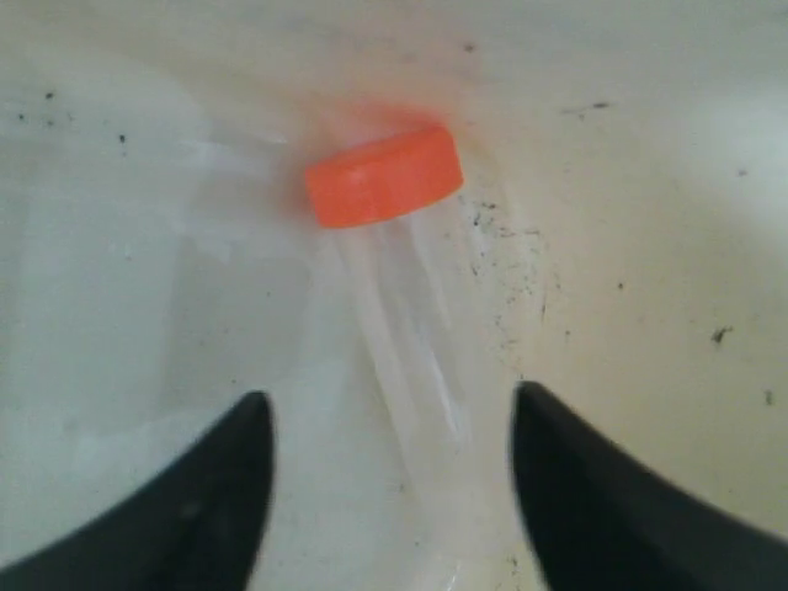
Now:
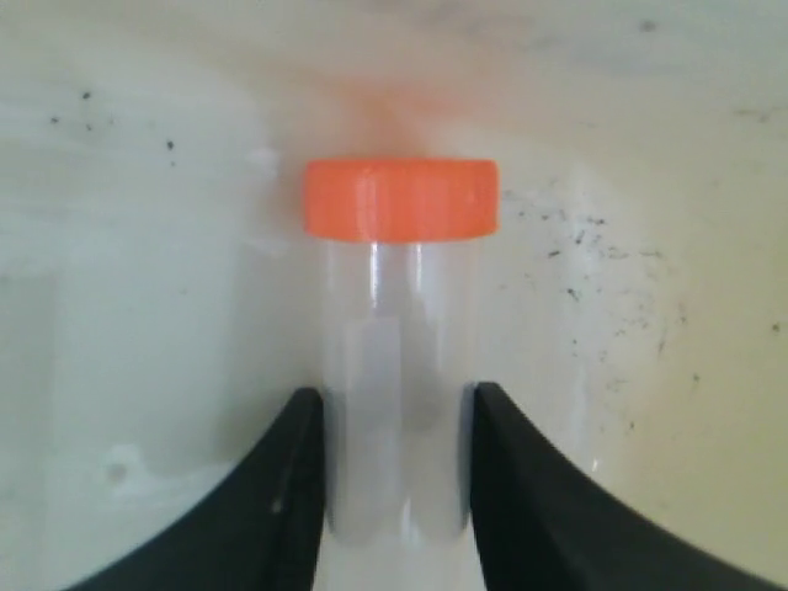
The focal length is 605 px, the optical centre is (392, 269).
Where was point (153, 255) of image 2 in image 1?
[86, 240]
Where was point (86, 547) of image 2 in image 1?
[30, 492]
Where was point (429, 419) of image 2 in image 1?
moved
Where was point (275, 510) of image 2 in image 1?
on the gripper
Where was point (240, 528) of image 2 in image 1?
on the gripper
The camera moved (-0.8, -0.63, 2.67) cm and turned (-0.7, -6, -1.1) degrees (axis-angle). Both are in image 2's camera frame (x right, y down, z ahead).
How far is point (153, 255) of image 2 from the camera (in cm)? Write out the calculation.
Same point in image 1: (86, 240)
Lens distortion: small
Without the rotation = (86, 240) rotated by (0.7, 6, 1.1) degrees = (162, 229)
Disparity in y = 229 − 255 = -26 px
Pixels from centre = 229 − 269 = -40 px
Depth = (focal length × move down − pixels from centre × move ahead) / disparity = (605 × (-0.63) − (-40) × 2.67) / (-26) = (-381.15 − (-106.8)) / (-26) = -274.35 / (-26) = 10.6 cm
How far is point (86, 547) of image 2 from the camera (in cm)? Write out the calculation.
Same point in image 1: (30, 492)
Lens distortion: small
Without the rotation = (30, 492) rotated by (0.7, 6, 1.1) degrees = (109, 466)
Disparity in y = 466 − 547 = -81 px
Pixels from centre = 466 − 269 = 197 px
Depth = (focal length × move down − pixels from centre × move ahead) / disparity = (605 × (-0.63) − 197 × 2.67) / (-81) = (-381.15 − 525.99) / (-81) = -907.14 / (-81) = 11.2 cm
